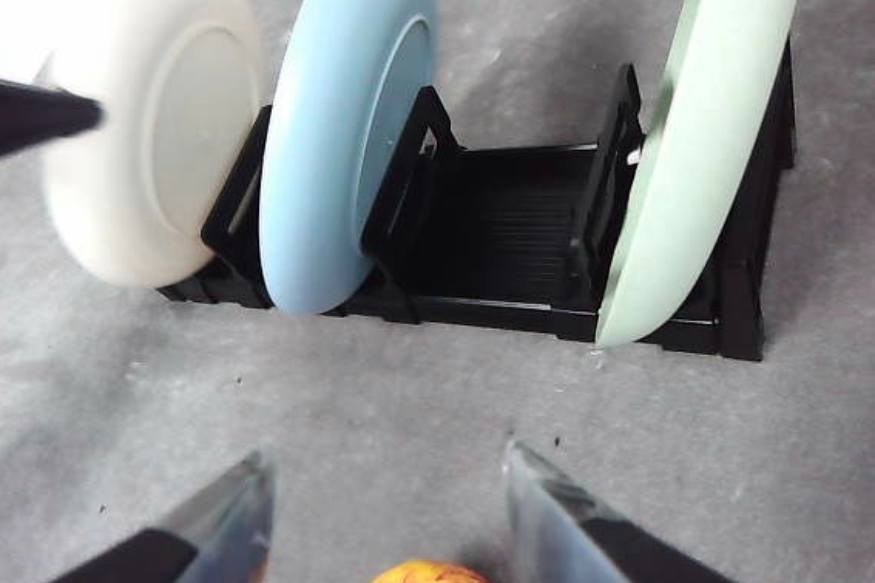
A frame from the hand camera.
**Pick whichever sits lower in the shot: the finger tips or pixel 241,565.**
pixel 241,565

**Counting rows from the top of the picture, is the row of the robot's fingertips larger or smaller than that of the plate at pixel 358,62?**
larger

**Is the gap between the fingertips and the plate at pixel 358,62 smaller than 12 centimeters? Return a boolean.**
false

